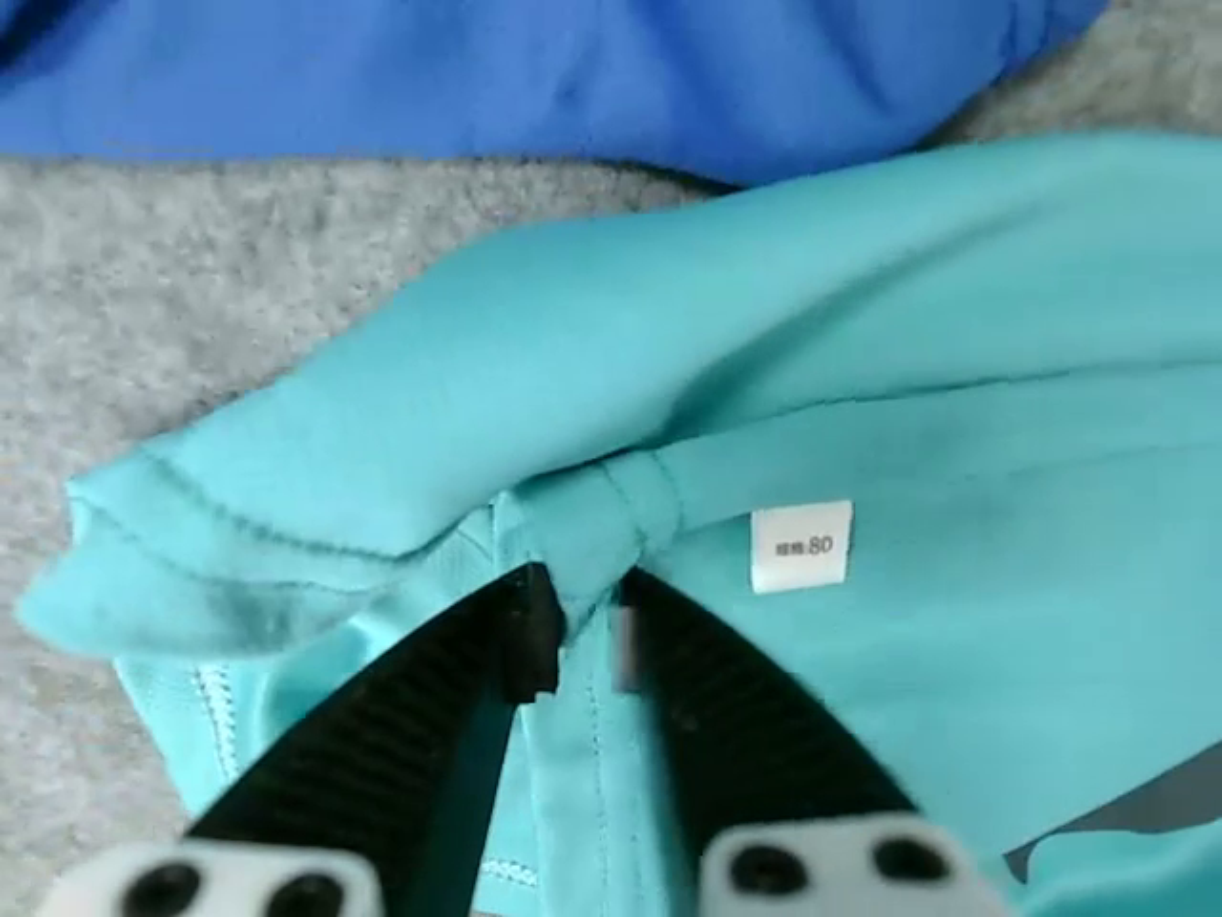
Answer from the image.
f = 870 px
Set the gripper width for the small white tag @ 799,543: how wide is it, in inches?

0.6 in

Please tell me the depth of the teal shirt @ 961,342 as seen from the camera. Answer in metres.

0.136 m

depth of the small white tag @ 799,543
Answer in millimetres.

149 mm

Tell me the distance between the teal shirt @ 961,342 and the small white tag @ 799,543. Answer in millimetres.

42 mm

